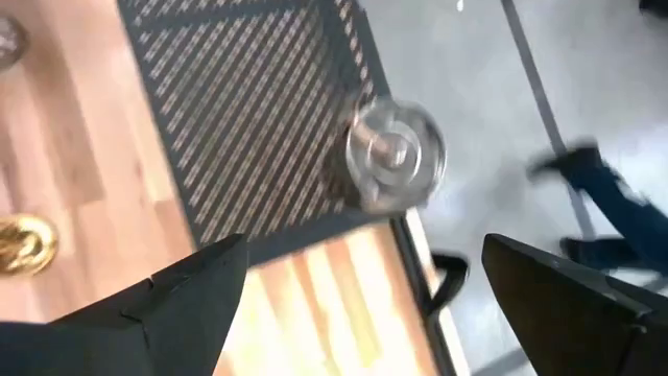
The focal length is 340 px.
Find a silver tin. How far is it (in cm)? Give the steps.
Pixel: (397, 151)
Endpoints: (375, 100), (413, 206)
Apparent size = sqrt((413 - 375)^2 + (206 - 100)^2) = 113 px
True size ≈ 8.1 cm
Distance from the camera = focal length * true size / apparent size = 340 * 8.1 / 113 = 24.4 cm
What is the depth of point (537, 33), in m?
1.637
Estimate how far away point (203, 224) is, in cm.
28.5
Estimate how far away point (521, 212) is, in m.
1.462
